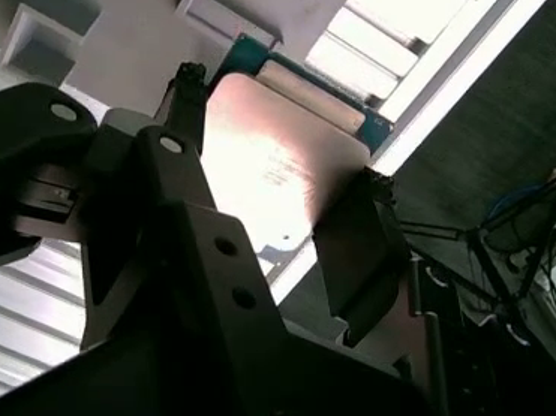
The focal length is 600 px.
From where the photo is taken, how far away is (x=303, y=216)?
0.156 metres

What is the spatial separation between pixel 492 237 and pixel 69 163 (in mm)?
1419

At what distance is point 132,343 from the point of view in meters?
0.075

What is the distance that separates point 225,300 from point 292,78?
0.074 meters

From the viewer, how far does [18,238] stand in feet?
0.329

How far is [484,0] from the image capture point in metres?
0.328

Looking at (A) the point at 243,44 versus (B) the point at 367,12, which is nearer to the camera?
(A) the point at 243,44

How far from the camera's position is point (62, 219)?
0.337ft

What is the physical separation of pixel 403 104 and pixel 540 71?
1.040 meters

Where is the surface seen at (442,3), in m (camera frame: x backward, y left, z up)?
(-0.327, -0.089, 0.111)

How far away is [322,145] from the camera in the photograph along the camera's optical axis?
14.5 cm

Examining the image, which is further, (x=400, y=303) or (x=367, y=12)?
(x=367, y=12)

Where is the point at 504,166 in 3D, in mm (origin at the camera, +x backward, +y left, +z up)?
(-1391, -512, 94)

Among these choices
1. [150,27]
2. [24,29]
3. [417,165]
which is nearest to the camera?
[24,29]

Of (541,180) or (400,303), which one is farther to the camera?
(541,180)

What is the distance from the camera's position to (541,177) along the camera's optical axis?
140.9cm

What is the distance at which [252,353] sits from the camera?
71 mm

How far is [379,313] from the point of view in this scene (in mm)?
125

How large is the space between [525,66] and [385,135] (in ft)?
4.065

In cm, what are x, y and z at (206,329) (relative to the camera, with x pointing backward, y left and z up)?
(-7.3, 0.9, -1.5)

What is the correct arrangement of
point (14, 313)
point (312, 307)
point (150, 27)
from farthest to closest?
point (312, 307) → point (14, 313) → point (150, 27)

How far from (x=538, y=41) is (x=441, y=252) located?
1.620 feet

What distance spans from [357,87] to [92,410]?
31.1cm
